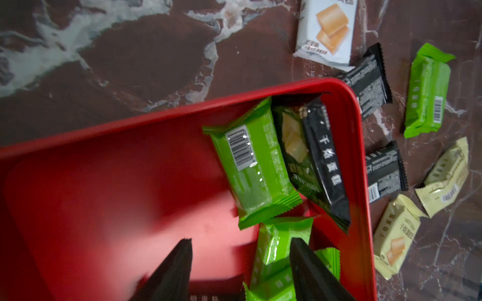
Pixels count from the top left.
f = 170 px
If the picture were rotated 90 degrees to the left, would the green packet at column 245, row 141 sit below or above the black packet at column 385, row 168?
=> below
If the green packet at column 245, row 141 were nudged slightly to the left in the image, would the gap between it and the black packet at column 385, row 168 in the photo shrink?
=> no
Gust hitting the red storage box at column 113, row 189 on its centre-facing side: would it move right or left in the photo?
=> left
